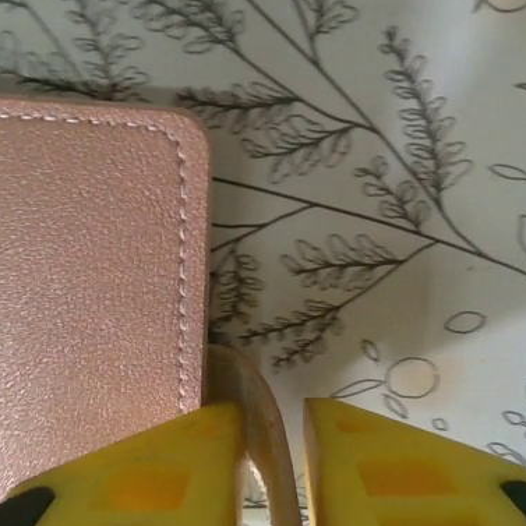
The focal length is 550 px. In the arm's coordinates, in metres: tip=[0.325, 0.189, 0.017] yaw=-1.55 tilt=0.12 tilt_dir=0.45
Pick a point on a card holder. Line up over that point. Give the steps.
Card holder: pixel (11, 243)
Spot straight below the gripper: (276, 426)
Error right in the image ≈ -0.041 m
Error up in the image ≈ 0.033 m
Image right, in the arm's axes = (cos(yaw), sin(yaw)) = (cos(-1.55), sin(-1.55)) = (0.021, -1.000)
Image up, in the arm's axes = (-sin(yaw), cos(yaw)) = (1.000, 0.021)
Move = error right × image right + error up × image up = -0.041 × (0.021, -1.000) + 0.033 × (1.000, 0.021) = (0.032, 0.042) m
New position = tip + move = (0.325, 0.189) + (0.032, 0.042) = (0.357, 0.231) m
Distance to move = √(0.032² + 0.042²) = 0.053 m
Lined up before the move (within 0.02 m)? 0.053 ≥ 0.02, so no
